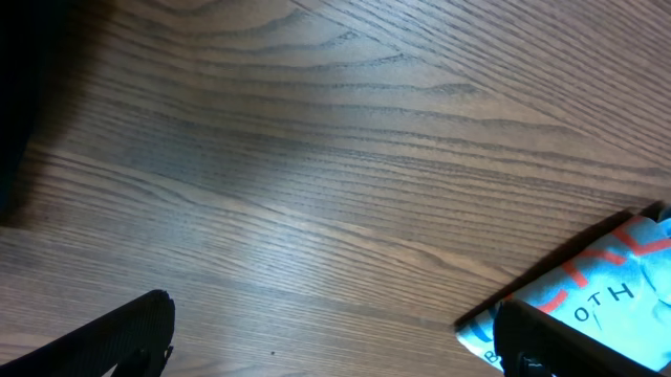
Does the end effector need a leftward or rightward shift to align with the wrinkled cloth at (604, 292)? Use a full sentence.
With the gripper as reference, the wrinkled cloth sits to the right.

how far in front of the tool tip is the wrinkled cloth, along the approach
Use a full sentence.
The approach-axis offset between the TCP and the wrinkled cloth is 5.0 inches.

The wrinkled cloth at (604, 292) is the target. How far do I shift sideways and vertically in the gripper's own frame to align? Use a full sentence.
To line the gripper up with the wrinkled cloth at (604, 292) in its own frame, it should move 8.1 inches to the right and 4.4 inches down.

